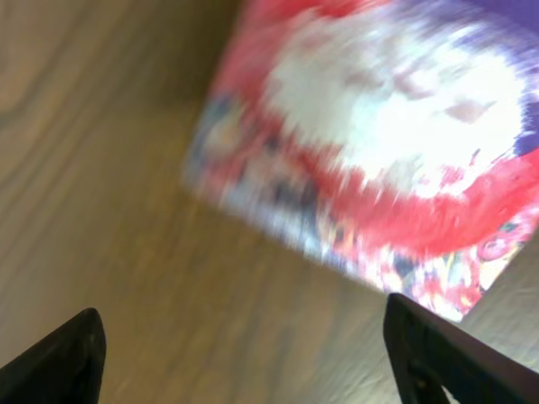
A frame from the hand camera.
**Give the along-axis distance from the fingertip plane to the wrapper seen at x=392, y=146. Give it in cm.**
Approx. 4.6 centimeters.

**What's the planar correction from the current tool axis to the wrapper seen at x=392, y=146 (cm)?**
Right: 5.3 centimeters / up: 3.7 centimeters.

